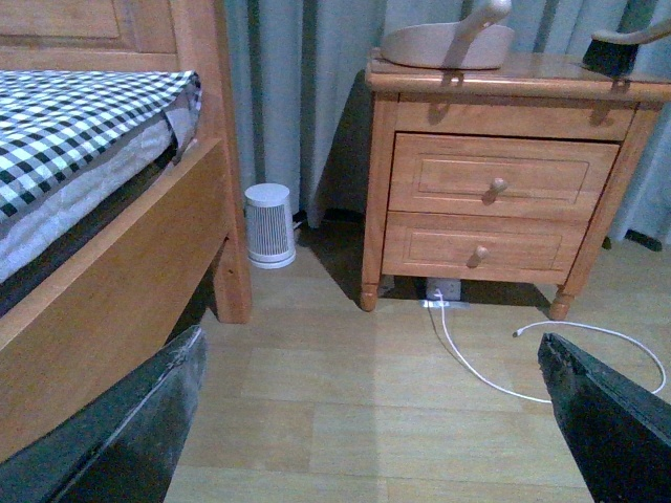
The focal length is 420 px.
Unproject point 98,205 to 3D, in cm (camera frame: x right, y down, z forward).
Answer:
(-23.3, -5.0, 40.8)

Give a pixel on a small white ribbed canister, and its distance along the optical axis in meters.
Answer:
(271, 224), 1.042 meters

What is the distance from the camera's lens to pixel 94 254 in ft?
1.18

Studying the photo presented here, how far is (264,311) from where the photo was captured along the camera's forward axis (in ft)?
3.15

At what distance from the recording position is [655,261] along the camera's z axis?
117.2 centimetres

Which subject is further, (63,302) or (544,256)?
(544,256)

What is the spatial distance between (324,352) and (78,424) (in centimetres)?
80.5

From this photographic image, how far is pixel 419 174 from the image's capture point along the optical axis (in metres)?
0.77

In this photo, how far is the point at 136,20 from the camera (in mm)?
600

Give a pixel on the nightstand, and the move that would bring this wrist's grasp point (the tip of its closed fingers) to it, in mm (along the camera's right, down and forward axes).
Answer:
(493, 198), offset (289, -132, 684)

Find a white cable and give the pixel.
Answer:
(461, 359)

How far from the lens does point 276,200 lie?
102.3 centimetres

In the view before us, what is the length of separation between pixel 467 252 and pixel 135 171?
0.63 metres

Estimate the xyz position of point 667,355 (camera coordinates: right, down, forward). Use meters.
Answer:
(0.691, 0.205, 0.861)

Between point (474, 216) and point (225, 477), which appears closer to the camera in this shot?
point (225, 477)

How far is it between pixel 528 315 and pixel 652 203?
0.54 m

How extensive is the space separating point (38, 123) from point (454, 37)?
57.4cm

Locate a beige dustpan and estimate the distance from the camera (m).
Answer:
(449, 42), 0.653 m

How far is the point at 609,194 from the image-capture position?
75.7cm

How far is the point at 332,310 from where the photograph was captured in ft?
3.17

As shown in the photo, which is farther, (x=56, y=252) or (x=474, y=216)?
(x=474, y=216)
